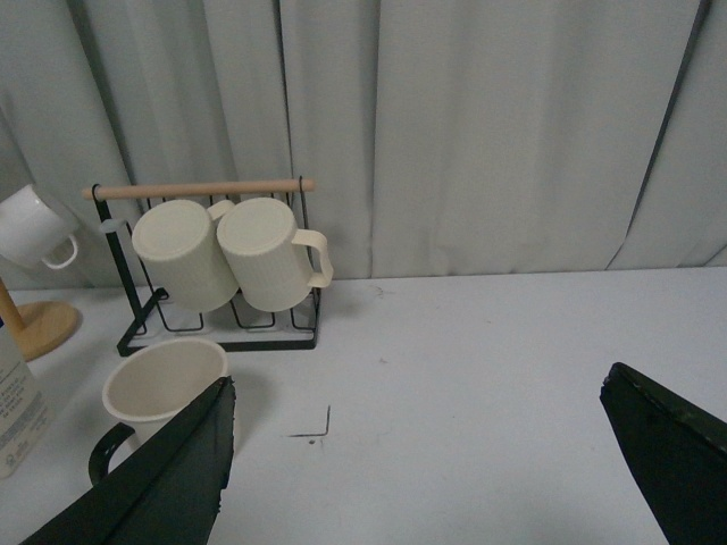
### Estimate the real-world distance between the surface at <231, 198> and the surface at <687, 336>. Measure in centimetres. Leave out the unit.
54.8

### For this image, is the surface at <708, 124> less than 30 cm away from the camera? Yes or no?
no

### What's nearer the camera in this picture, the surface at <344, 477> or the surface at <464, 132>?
surface at <344, 477>

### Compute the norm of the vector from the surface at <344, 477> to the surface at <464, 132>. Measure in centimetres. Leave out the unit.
37.8

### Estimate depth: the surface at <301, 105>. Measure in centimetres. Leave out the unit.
47.9

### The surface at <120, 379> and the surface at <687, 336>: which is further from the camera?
surface at <687, 336>

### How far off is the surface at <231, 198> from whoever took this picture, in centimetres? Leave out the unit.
51.1

